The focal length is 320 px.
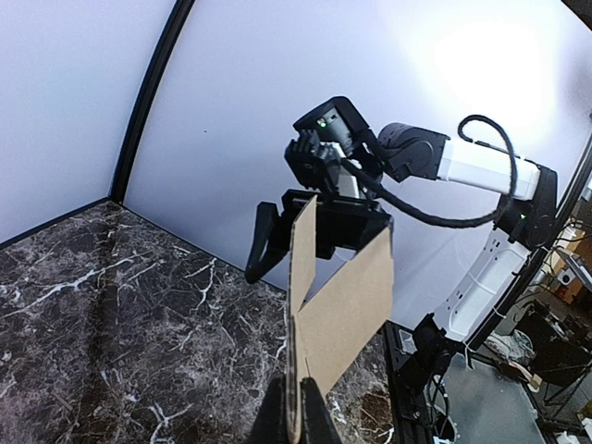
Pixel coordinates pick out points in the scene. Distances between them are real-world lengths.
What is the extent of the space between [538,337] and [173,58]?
3874 mm

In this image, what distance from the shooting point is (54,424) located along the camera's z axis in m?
0.22

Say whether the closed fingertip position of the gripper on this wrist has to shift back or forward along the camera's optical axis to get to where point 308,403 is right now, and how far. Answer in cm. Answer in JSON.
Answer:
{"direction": "back", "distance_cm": 1.9}

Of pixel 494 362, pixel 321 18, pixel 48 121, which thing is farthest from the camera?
pixel 494 362

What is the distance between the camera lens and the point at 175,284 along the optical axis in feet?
1.75

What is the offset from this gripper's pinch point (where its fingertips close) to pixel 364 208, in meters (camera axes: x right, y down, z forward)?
(0.067, -0.067, 0.189)

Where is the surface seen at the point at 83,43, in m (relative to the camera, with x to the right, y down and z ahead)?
(-0.346, -0.305, 0.399)

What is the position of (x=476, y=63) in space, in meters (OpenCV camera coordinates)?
(0.399, -0.338, 0.531)

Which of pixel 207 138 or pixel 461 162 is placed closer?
pixel 461 162

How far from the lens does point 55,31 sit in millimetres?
329

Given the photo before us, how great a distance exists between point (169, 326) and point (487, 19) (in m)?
0.85

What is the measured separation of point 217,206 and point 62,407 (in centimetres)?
53.5

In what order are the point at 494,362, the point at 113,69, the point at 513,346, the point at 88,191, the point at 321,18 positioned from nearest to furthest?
the point at 113,69, the point at 321,18, the point at 88,191, the point at 494,362, the point at 513,346

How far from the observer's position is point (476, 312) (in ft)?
1.46

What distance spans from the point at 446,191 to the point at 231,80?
1.723 feet

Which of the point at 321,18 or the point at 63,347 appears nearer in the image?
the point at 63,347

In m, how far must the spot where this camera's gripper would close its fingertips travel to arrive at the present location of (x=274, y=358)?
0.42

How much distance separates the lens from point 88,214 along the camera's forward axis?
577mm

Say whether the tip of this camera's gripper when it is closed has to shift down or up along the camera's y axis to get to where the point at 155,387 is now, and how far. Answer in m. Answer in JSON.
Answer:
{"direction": "down", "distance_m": 0.150}

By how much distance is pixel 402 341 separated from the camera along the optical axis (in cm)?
67.8

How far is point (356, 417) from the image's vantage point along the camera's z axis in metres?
0.42

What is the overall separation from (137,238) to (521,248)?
69.4cm

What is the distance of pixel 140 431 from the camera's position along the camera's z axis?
0.27 metres

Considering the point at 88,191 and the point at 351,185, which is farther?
the point at 88,191

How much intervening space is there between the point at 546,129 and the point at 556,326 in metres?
3.28

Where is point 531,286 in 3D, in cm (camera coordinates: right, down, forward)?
(62.3, 16.1, 63.8)

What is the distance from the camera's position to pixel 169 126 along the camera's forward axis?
0.68 metres
